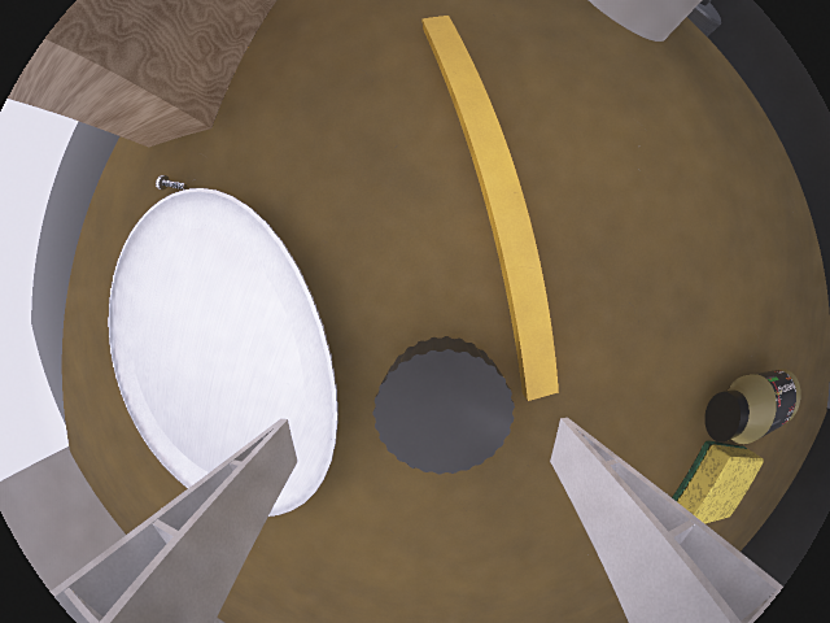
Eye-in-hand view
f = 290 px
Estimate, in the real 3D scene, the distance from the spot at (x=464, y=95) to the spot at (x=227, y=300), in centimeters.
14.7

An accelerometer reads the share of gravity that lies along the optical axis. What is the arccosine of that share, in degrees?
7

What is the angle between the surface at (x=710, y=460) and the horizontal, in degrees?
88

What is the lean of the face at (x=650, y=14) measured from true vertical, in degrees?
0

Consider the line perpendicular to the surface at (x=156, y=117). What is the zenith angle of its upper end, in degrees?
90

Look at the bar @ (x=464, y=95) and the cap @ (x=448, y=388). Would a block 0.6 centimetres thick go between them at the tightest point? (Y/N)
Y

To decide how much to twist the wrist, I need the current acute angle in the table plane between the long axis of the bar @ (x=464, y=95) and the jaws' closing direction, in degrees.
78

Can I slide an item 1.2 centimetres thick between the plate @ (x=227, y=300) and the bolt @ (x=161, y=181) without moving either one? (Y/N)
N

